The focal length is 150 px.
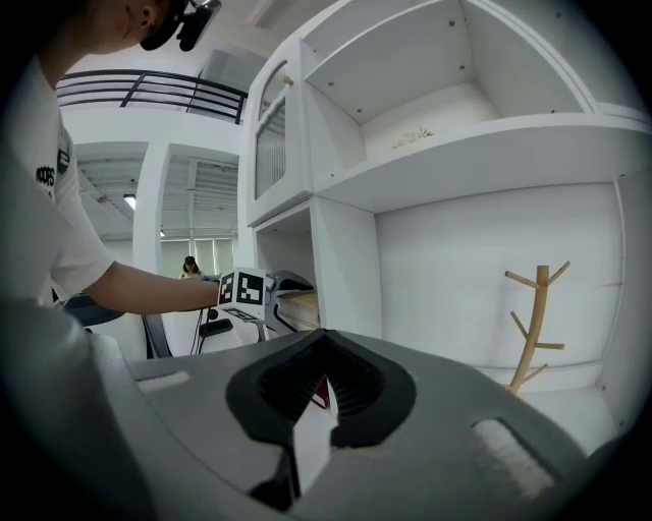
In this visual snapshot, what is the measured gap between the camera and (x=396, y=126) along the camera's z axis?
1.071 feet

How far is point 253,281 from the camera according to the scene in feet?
0.832

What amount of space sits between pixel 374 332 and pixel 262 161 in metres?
0.546

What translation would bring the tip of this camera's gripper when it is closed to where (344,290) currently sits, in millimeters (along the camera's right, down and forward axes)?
(41, 9, 179)

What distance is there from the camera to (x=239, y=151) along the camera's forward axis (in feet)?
4.260

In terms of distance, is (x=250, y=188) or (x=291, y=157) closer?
(x=291, y=157)

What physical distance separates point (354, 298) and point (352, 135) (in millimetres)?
421

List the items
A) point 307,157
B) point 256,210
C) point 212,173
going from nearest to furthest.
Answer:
point 307,157, point 256,210, point 212,173

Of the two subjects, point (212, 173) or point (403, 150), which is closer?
point (403, 150)

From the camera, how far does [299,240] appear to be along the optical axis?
1.744 ft

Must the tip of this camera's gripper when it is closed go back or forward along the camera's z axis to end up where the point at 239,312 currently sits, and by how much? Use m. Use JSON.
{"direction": "forward", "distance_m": 0.127}

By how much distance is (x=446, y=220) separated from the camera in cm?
28.9

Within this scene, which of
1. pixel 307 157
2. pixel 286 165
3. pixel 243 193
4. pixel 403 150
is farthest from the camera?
pixel 243 193

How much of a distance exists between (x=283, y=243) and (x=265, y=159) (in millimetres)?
256

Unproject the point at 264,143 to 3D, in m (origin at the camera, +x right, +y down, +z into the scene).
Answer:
(-0.173, -0.315, 0.352)

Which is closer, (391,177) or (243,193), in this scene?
(391,177)

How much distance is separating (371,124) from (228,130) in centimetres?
174.4

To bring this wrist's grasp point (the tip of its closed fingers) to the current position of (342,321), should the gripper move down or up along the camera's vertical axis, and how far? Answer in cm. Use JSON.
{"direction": "down", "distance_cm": 6.8}

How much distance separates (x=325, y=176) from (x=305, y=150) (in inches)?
2.32

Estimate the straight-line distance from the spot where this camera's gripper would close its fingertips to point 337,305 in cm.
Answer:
16.9

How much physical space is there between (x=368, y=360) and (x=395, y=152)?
199 mm

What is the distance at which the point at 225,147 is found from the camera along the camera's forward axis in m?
1.212

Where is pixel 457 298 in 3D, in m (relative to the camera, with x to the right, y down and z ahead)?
(0.297, 0.093, 0.282)

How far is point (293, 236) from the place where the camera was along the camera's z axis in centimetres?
51.7

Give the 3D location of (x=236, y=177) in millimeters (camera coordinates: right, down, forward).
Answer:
(-1378, -1228, 2006)

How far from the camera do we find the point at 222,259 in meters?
5.484

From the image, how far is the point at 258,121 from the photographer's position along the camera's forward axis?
14.91 inches
